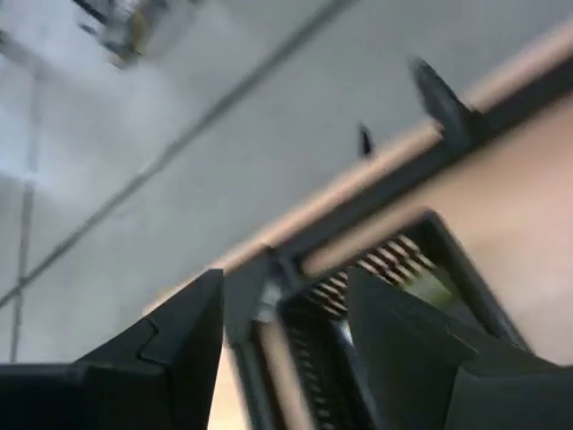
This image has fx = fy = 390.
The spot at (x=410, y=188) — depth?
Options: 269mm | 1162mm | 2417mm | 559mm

269mm

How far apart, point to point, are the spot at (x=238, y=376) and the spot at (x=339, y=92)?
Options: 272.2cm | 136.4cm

136.4cm

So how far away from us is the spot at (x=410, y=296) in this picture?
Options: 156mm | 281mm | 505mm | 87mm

87mm

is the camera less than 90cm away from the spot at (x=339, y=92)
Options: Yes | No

No

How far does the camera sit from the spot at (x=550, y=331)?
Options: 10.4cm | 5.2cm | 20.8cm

20.8cm

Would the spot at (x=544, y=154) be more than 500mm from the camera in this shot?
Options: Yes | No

No

